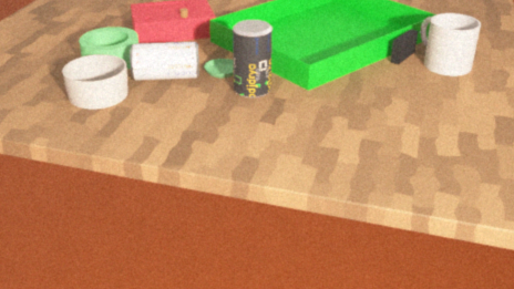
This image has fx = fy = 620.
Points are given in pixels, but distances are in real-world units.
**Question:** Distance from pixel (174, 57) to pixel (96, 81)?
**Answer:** 153 millimeters

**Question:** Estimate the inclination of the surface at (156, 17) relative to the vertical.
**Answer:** 89 deg

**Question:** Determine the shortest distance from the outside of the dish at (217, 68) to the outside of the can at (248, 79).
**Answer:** 29 millimeters

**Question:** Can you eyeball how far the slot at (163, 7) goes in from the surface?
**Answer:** 3 millimeters

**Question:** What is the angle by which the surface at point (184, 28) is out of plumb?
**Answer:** 0 deg

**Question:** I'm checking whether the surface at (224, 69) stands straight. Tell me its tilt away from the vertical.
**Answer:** 86 deg

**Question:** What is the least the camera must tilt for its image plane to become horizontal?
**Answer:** 57 deg

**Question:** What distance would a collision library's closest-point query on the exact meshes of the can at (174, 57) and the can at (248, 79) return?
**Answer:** 67 millimeters

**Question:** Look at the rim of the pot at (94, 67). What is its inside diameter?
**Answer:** 105 millimeters

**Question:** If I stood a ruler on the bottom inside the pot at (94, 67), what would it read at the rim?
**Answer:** 51 millimeters

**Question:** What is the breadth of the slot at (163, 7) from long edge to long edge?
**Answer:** 51 millimeters

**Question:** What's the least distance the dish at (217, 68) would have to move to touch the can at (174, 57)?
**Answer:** 10 millimeters

